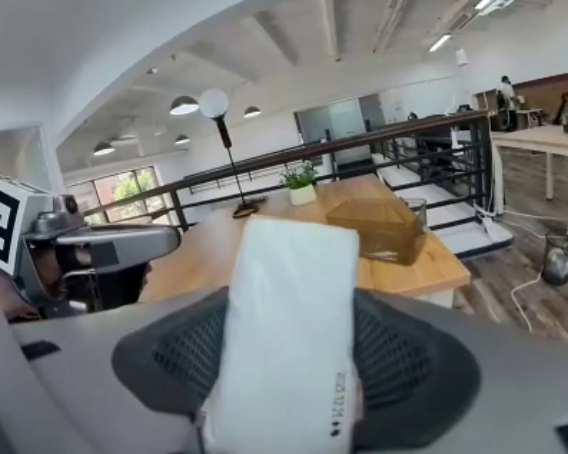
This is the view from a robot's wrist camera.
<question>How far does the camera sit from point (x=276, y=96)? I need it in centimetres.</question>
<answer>612.8cm</answer>
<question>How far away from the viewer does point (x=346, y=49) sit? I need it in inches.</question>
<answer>193.2in</answer>
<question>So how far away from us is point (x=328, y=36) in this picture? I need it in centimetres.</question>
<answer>400.2cm</answer>
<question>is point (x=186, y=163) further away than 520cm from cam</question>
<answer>yep</answer>
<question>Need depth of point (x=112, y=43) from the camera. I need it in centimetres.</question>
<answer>129.7cm</answer>
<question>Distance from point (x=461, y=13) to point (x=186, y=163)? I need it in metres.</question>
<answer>9.213m</answer>
